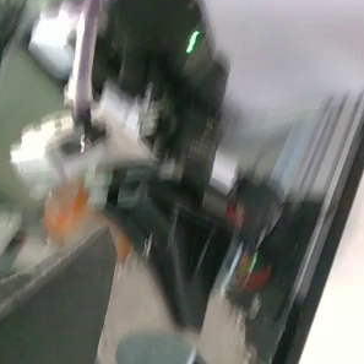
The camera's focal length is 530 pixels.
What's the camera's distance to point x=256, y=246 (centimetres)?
75.1 cm

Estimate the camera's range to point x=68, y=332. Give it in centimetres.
11.6 cm

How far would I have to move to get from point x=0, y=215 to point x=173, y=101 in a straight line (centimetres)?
97.2 cm

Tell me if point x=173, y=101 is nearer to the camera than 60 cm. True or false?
true

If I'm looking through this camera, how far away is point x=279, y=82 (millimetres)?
909 mm

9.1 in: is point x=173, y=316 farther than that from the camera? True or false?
true

